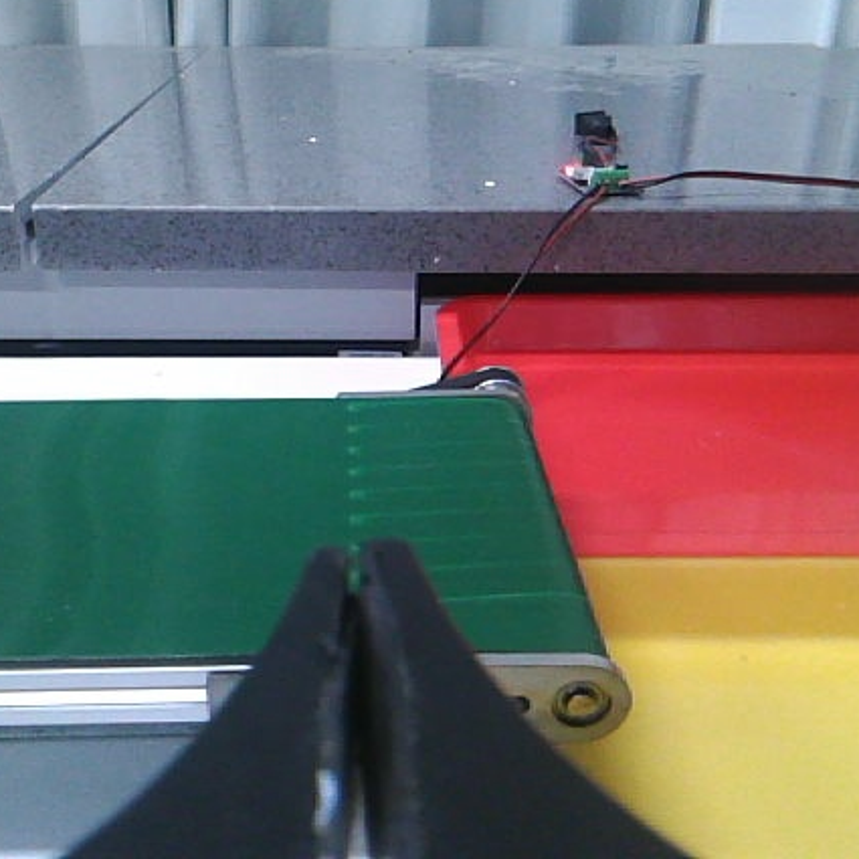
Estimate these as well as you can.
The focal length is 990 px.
Q1. Move the jaws to point at the yellow tray at <819, 716>: how far each way, in m? Just the number. Count right and up as positive.
A1. [0.152, -0.162]

Q2. how far till the fingertips are even with the red tray at <712, 425>
Answer in m. Just the number.
A2. 0.377

Q3. The red tray at <712, 425>, left or right of the fingertips, and how much, in m? Just the number. Count right as positive.
A3. 0.181

Q4. How far ahead along the tool axis is the yellow tray at <819, 716> from the TCP, in m? Just the number.
A4. 0.175

